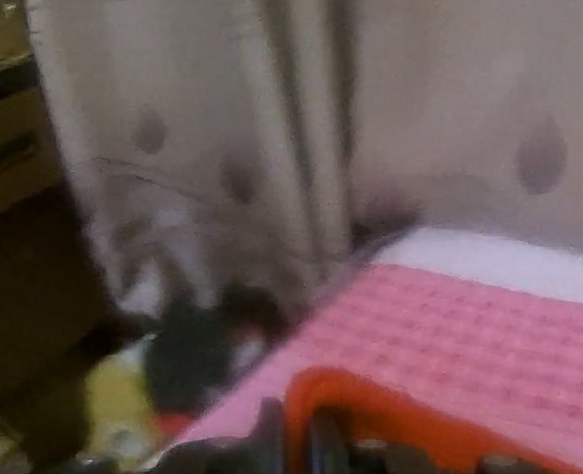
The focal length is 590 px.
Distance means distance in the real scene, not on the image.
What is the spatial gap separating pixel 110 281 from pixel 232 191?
0.282m

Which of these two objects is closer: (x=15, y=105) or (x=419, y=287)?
(x=419, y=287)

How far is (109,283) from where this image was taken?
90.4 cm

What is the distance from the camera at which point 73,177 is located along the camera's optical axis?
826 millimetres

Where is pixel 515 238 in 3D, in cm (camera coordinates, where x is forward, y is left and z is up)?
(58.9, -23.4, 0.0)

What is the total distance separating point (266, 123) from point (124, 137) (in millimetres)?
311

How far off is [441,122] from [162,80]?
381 mm

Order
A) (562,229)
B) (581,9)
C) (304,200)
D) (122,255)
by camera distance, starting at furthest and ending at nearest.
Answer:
1. (122,255)
2. (304,200)
3. (562,229)
4. (581,9)

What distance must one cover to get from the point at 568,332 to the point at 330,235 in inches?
11.11

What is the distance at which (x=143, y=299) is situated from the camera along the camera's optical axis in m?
0.911

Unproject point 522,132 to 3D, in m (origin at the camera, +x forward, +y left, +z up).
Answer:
(0.535, -0.221, 0.102)

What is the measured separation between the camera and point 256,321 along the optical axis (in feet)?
2.750

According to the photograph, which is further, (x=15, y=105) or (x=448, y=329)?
(x=15, y=105)

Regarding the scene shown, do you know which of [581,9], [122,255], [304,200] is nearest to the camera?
[581,9]

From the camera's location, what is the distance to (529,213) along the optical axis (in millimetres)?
568

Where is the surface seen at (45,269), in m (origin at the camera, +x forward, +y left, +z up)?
(0.849, 0.374, -0.046)

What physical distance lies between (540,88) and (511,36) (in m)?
0.056

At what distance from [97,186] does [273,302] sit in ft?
1.023

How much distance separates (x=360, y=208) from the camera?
0.631 m

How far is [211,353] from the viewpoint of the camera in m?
0.849

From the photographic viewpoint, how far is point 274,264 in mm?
741

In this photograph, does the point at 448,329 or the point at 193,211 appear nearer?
the point at 448,329

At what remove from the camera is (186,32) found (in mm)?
685
